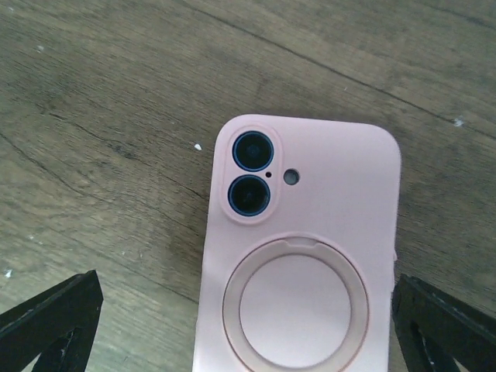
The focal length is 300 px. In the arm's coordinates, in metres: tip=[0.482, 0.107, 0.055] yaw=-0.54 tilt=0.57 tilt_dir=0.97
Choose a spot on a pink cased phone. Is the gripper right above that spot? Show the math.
Pink cased phone: at (298, 274)
Spot straight below the gripper: (249, 282)
Offset right in the picture ≈ 0.019 m
Offset up in the picture ≈ 0.003 m
Picture right, in the arm's axes = (cos(yaw), sin(yaw)) = (cos(-0.54), sin(-0.54)) = (0.858, -0.514)
Picture up, in the arm's axes = (-sin(yaw), cos(yaw)) = (0.514, 0.858)
Move = offset right * picture right + offset up * picture up = 0.019 * (0.858, -0.514) + 0.003 * (0.514, 0.858) = (0.018, -0.007) m
Goal = tip + move = (0.482, 0.107) + (0.018, -0.007) = (0.500, 0.100) m
Length of the move = sqrt(0.018^2 + (-0.007)^2) = 0.019 m
Lined up (within 0.02 m)? 0.019 < 0.02, so yes
